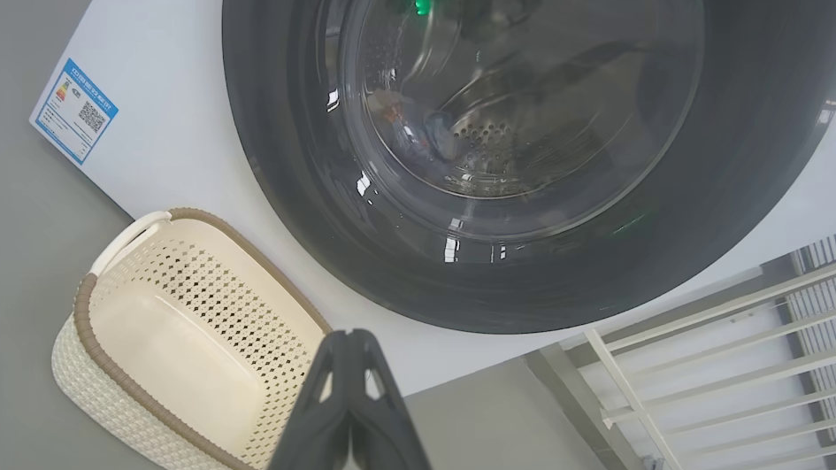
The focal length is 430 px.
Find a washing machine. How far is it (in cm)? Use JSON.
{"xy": [517, 142], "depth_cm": 40.5}
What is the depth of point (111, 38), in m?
0.412
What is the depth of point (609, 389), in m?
1.509
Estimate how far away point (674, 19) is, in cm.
30.6
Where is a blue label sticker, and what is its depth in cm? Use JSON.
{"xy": [76, 113], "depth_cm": 47.0}
